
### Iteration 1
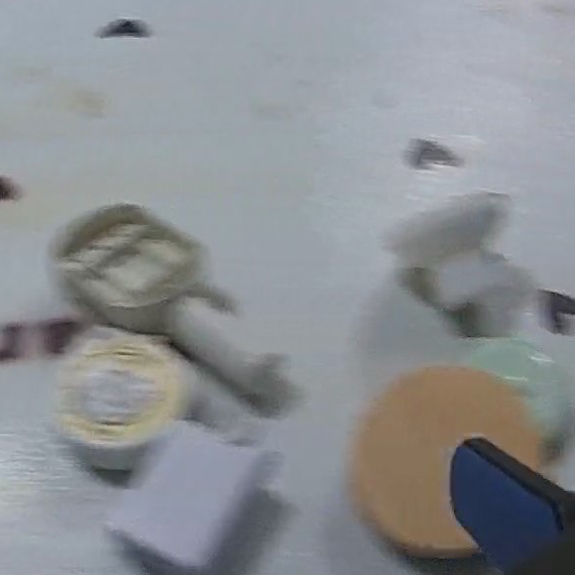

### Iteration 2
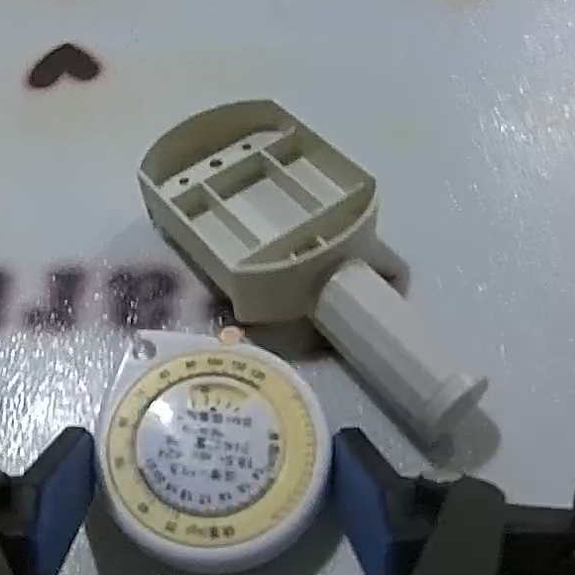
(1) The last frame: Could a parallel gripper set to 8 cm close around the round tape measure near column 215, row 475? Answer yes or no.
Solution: Yes.
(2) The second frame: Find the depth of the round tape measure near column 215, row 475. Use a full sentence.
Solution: From the lens, the round tape measure near column 215, row 475 is about 12.9 cm away.
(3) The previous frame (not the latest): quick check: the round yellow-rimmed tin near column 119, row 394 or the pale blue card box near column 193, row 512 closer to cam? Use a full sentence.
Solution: The nearer to the camera, of the round yellow-rimmed tin near column 119, row 394 and the pale blue card box near column 193, row 512, is the pale blue card box.
